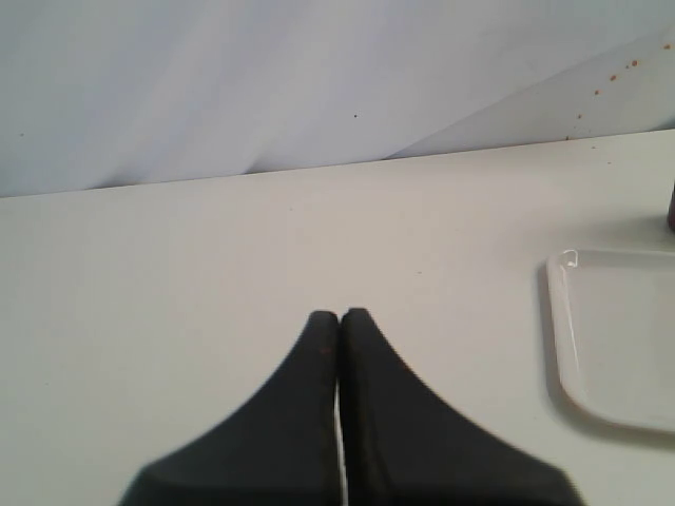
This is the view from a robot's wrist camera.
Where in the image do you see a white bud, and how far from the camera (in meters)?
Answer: I'd need a view that shows the white bud, and this one doesn't.
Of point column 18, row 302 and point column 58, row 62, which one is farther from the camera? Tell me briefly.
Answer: That would be point column 58, row 62.
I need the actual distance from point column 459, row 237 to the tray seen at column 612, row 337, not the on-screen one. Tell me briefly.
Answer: It's about 0.176 meters.
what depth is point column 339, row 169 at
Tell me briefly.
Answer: Somewhere near 0.709 meters.
